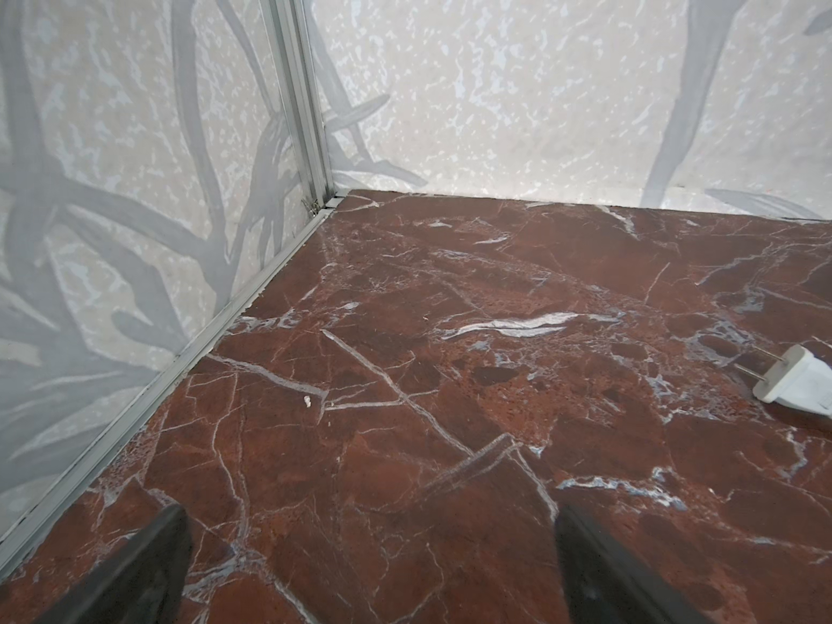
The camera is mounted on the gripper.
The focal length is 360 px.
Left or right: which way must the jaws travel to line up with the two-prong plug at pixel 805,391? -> right
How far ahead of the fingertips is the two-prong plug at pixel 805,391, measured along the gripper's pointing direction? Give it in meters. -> 0.088
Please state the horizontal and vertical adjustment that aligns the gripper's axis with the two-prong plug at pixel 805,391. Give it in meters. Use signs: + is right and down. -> (0.225, 0.027)
